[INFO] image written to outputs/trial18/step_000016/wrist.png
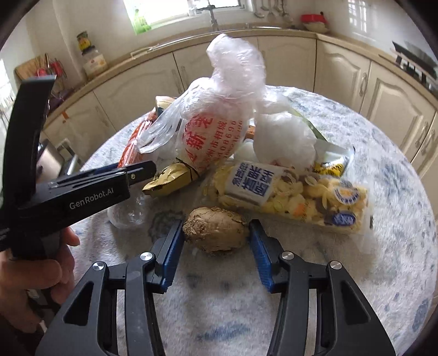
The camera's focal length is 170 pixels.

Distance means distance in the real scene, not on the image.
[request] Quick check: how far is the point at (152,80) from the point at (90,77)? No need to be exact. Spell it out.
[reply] Sixty-one centimetres.
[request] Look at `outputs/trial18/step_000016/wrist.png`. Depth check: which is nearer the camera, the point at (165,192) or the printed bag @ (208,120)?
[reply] The printed bag @ (208,120).
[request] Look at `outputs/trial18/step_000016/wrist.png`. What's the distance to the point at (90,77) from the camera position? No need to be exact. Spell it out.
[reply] Seventy-six centimetres.
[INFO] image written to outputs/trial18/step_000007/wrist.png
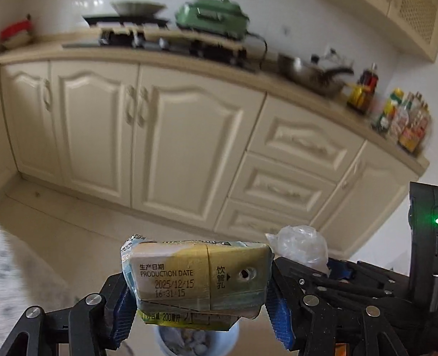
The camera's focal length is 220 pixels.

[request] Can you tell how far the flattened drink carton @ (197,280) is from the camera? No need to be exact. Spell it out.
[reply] Eight centimetres.
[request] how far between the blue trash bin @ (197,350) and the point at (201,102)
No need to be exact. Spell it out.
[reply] Eighty-nine centimetres.
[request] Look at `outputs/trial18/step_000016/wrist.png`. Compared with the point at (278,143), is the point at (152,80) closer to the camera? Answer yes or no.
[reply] No.
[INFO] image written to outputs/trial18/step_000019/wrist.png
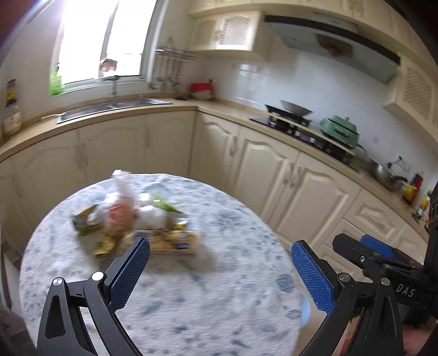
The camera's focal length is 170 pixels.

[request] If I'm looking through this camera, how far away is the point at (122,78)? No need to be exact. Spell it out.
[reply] One hundred fifteen centimetres.
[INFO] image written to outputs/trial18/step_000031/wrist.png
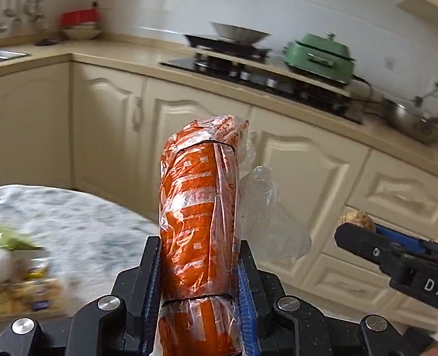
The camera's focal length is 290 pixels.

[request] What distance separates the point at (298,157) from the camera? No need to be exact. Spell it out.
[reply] One hundred four centimetres.
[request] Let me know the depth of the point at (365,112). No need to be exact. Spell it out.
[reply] One hundred eighteen centimetres.
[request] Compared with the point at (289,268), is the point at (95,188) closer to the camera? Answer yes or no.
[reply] No.
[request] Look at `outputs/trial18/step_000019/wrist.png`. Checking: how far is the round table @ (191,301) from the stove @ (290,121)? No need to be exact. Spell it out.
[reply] One hundred eleven centimetres.
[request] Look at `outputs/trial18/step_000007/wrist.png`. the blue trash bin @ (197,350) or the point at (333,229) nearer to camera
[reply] The blue trash bin @ (197,350).
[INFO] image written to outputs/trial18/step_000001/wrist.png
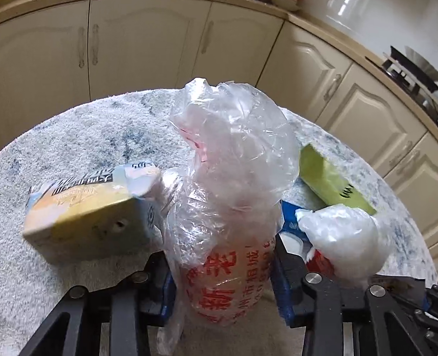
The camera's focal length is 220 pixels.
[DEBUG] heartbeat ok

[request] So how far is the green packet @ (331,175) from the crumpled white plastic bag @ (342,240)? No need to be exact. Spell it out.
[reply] Eight centimetres.
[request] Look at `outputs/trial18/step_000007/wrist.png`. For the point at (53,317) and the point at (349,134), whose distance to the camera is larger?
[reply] The point at (349,134).
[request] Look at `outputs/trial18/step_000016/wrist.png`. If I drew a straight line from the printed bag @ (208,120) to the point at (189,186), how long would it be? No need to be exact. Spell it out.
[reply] Seven centimetres.
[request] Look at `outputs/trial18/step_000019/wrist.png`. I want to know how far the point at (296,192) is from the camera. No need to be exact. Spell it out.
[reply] One hundred eight centimetres.
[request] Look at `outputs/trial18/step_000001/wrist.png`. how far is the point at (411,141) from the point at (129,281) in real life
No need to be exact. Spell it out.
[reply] Ninety-nine centimetres.
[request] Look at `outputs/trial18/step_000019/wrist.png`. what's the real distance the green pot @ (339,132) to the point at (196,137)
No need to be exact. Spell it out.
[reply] One hundred ten centimetres.
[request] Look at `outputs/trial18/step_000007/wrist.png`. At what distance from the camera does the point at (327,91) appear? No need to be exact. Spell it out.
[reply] Eighty-six centimetres.
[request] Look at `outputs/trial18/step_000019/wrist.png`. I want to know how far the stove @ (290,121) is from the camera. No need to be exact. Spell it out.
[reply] One hundred one centimetres.
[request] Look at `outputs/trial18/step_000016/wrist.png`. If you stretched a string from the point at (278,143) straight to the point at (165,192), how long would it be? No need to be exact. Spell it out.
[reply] Ten centimetres.
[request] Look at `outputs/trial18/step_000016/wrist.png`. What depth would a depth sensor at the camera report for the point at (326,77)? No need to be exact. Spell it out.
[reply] Seventy-four centimetres.
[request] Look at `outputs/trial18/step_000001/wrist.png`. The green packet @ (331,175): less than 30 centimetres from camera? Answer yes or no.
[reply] Yes.
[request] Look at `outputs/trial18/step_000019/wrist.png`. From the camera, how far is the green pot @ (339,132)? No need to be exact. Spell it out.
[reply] Eighty-four centimetres.
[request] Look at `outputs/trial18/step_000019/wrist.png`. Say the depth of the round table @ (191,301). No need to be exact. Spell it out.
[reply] Twenty-four centimetres.
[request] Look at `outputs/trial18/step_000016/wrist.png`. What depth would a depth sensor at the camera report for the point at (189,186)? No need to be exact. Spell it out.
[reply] Seventeen centimetres.
